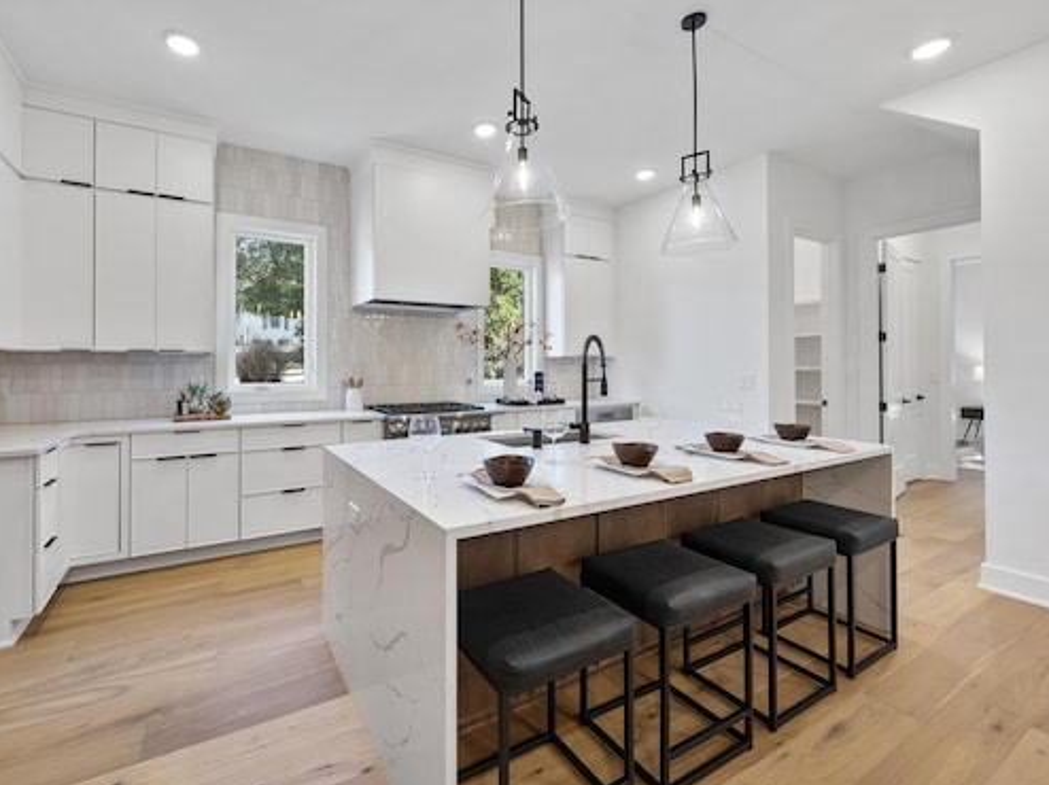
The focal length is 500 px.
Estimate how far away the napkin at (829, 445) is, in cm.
213.3
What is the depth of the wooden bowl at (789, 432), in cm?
221.7
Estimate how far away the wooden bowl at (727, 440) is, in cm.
189.8
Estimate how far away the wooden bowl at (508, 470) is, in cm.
136.9
